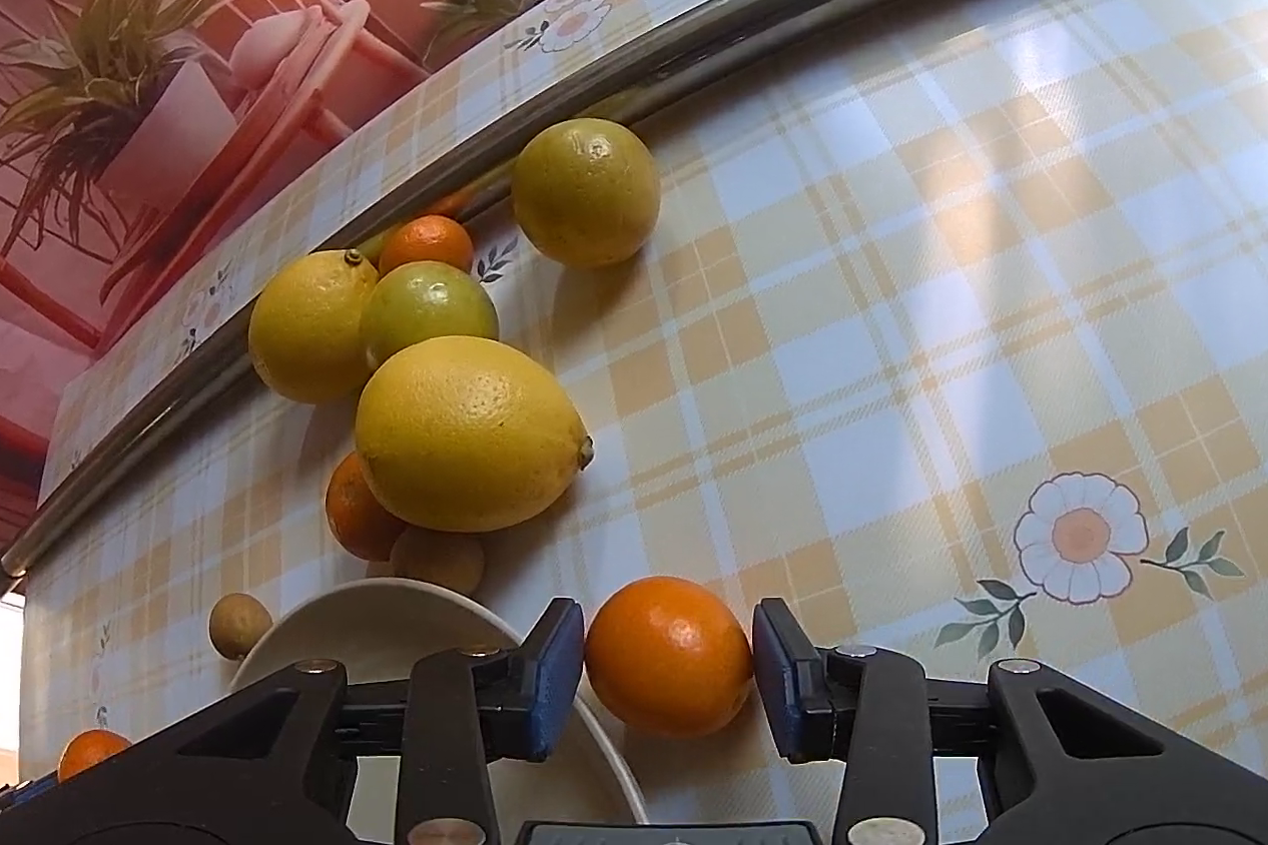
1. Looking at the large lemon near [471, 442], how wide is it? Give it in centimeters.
5.7cm
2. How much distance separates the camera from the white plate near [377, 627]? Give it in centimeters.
Depth: 20.9cm.
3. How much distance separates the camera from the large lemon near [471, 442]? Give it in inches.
Maybe 7.1in.
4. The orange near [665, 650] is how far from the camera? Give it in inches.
Roughly 5.2in.
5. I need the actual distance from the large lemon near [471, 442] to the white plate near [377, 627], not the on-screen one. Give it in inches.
Approximately 2.9in.
